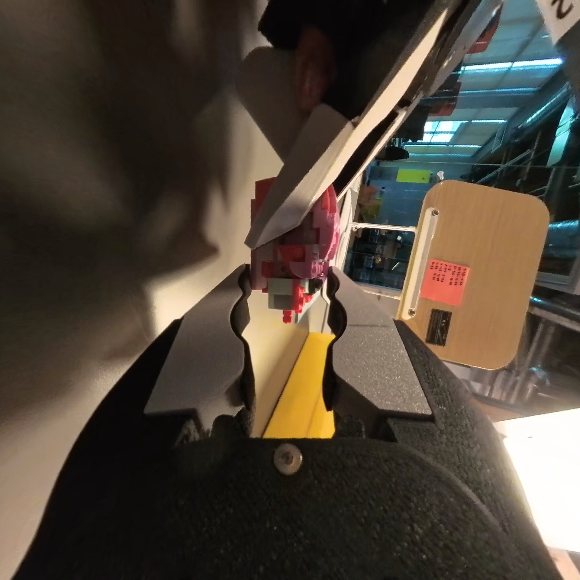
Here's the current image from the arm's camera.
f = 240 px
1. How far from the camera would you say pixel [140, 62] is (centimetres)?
8.4 centimetres
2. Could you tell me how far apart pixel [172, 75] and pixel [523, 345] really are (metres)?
4.149 metres
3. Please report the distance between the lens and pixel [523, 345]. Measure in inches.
116.8 inches
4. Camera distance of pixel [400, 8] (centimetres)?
6.7 centimetres
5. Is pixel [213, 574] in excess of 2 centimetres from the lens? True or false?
True
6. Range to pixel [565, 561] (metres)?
2.407 metres
